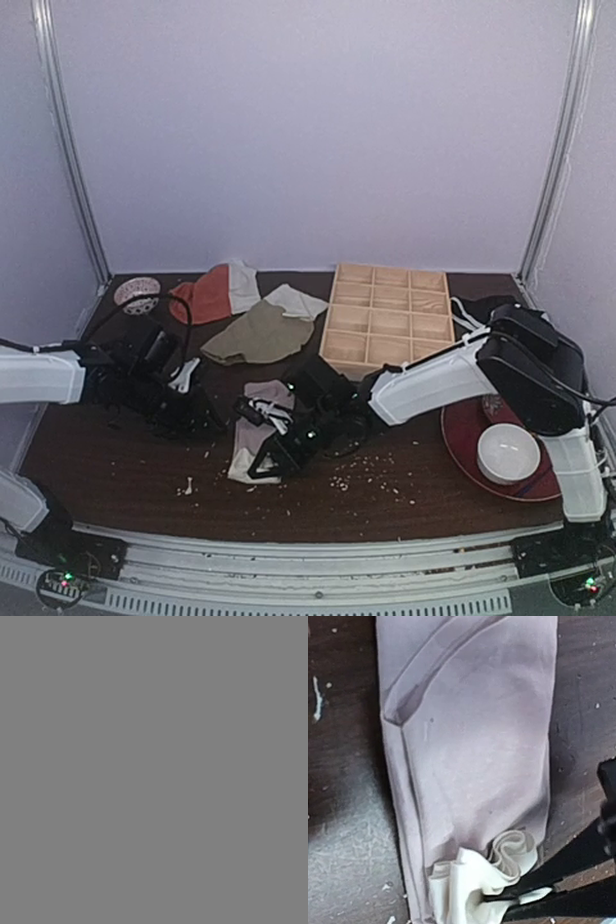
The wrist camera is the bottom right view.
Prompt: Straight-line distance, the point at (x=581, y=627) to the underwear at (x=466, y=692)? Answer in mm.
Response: 103mm

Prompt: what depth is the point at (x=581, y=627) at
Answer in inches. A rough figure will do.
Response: 8in

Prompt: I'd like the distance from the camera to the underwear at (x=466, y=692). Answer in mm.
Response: 148mm

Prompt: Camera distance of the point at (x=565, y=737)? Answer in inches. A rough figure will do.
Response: 8in

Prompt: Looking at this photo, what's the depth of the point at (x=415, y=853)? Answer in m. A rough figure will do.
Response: 0.15m

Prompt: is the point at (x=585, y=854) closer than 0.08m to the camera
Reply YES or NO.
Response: NO

